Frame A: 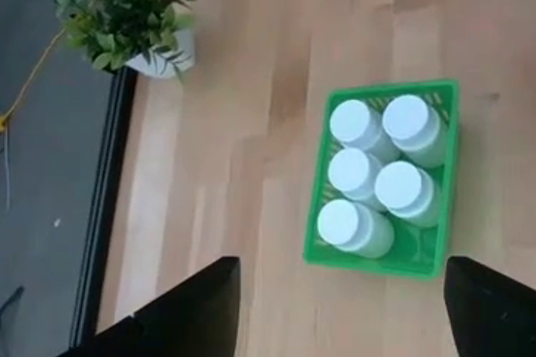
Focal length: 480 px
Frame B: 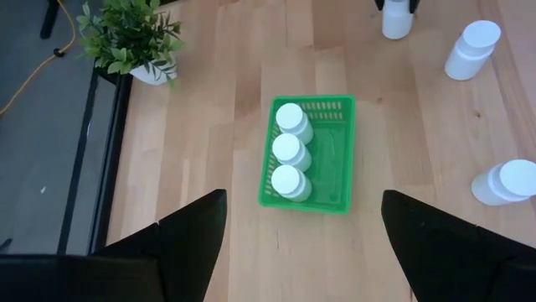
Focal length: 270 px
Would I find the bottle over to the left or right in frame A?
right
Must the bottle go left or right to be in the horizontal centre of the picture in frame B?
left
